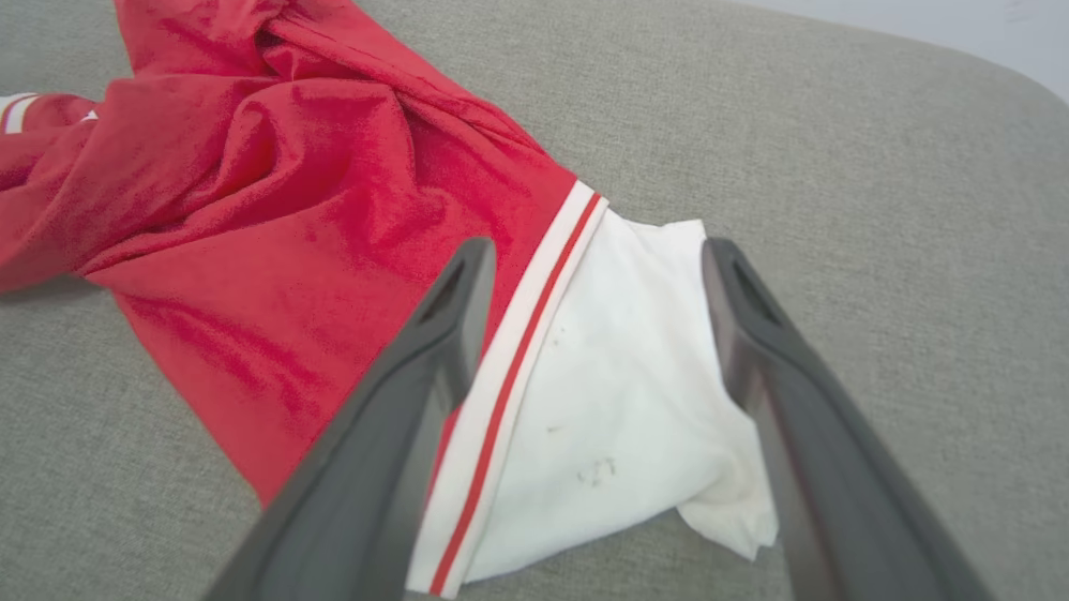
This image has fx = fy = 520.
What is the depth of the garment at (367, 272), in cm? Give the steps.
Physical size ≈ 17.4 cm
Edges: (244, 475), (475, 97)
Size in the image = √((475 − 244)² + (475 − 97)²) = 443 px
Distance from the camera = focal length × physical size / size in the image = 520 × 17.4 / 443 = 20.4 cm
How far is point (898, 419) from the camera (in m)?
0.205
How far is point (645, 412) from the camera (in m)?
0.189
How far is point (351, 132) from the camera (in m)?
0.228
